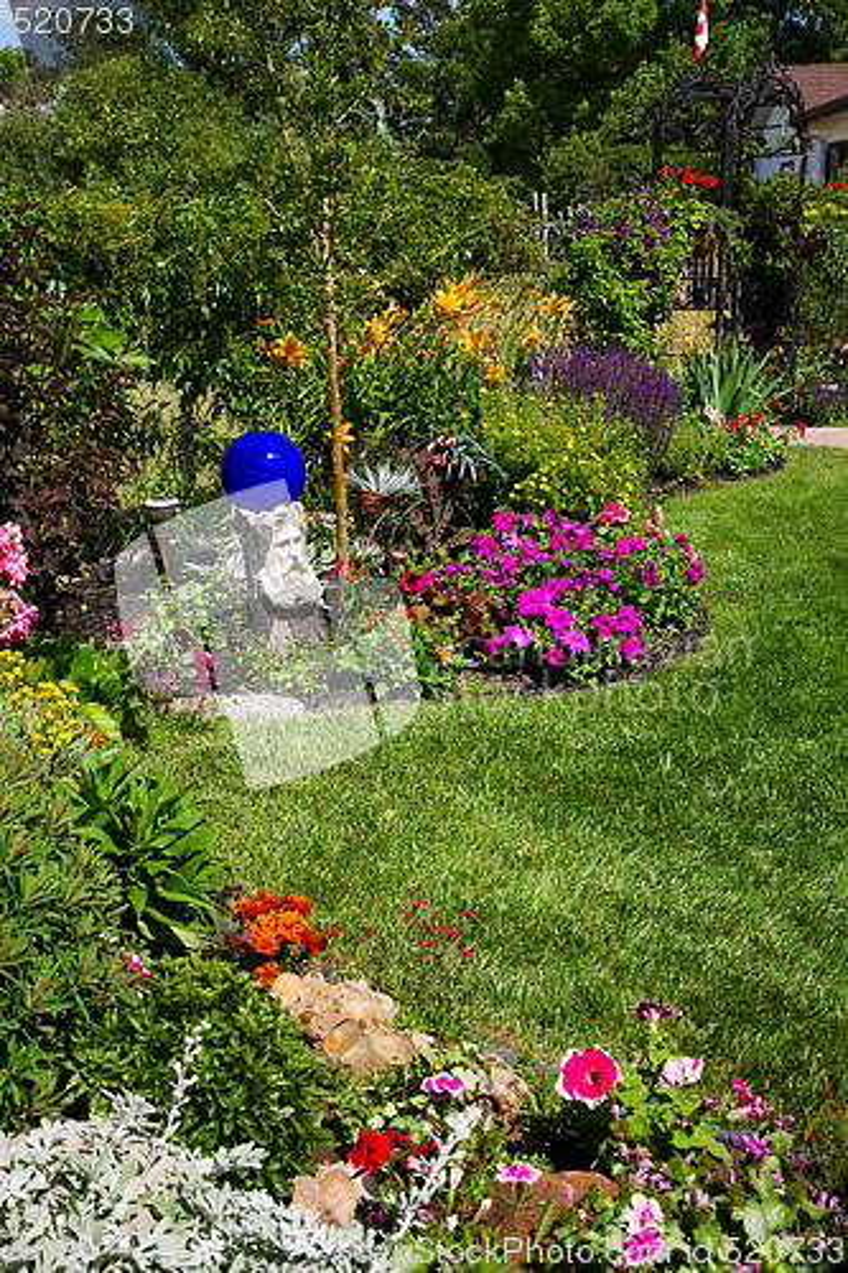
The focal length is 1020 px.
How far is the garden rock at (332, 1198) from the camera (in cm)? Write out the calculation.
Endpoints: (294, 1179), (358, 1208)
Real size ≈ 13.5 cm
Size in the image = √((358 - 294)² + (1208 - 1179)²) = 70 px
Distance from the camera = focal length × real size / size in the image = 1020 × 13.5 / 70 = 196.7 cm
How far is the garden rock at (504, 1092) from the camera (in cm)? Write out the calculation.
Endpoints: (483, 1050), (519, 1115)
Real size ≈ 16.8 cm
Size in the image = √((519 - 483)² + (1115 - 1050)²) = 74 px
Distance from the camera = focal length × real size / size in the image = 1020 × 16.8 / 74 = 231.6 cm
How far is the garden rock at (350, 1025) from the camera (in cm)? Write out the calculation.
Endpoints: (285, 972), (376, 1074)
Real size ≈ 32.4 cm
Size in the image = √((376 - 285)² + (1074 - 972)²) = 137 px
Distance from the camera = focal length × real size / size in the image = 1020 × 32.4 / 137 = 241.2 cm
